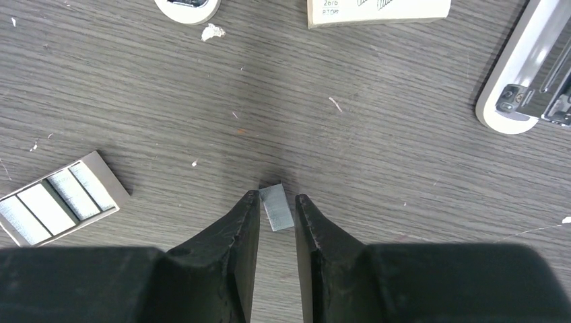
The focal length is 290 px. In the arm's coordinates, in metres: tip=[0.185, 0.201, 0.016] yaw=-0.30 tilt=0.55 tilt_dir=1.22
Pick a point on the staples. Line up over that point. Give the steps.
Staples: pixel (276, 208)
Spot straight below the gripper: (276, 197)
Offset right in the image ~ 0.000 m
Offset up in the image ~ -0.006 m
Image right, in the arm's axes = (cos(yaw), sin(yaw)) = (cos(-0.30), sin(-0.30)) = (0.955, -0.296)
Image up, in the arm's axes = (-sin(yaw), cos(yaw)) = (0.296, 0.955)
Move = offset right * image right + offset up * image up = 0.000 * (0.955, -0.296) + (-0.006) * (0.296, 0.955) = (-0.002, -0.006) m
Goal = tip + move = (0.185, 0.201) + (-0.002, -0.006) = (0.183, 0.195) m
Length of the move = sqrt((-0.002)**2 + (-0.006)**2) = 0.006 m
Lined up to begin with (within 0.02 m)? 0.006 < 0.02, so yes
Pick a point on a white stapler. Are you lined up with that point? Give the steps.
White stapler: pixel (532, 75)
Spot straight below the gripper: (276, 197)
Offset right in the image ~ 0.115 m
Offset up in the image ~ 0.062 m
Image right, in the arm's axes = (cos(yaw), sin(yaw)) = (cos(-0.30), sin(-0.30)) = (0.955, -0.296)
Image up, in the arm's axes = (-sin(yaw), cos(yaw)) = (0.296, 0.955)
Move = offset right * image right + offset up * image up = 0.115 * (0.955, -0.296) + 0.062 * (0.296, 0.955) = (0.128, 0.025) m
Goal = tip + move = (0.185, 0.201) + (0.128, 0.025) = (0.313, 0.226) m
Length of the move = sqrt(0.128**2 + 0.025**2) = 0.130 m
Lined up (within 0.02 m)? 0.130 >= 0.02, so no
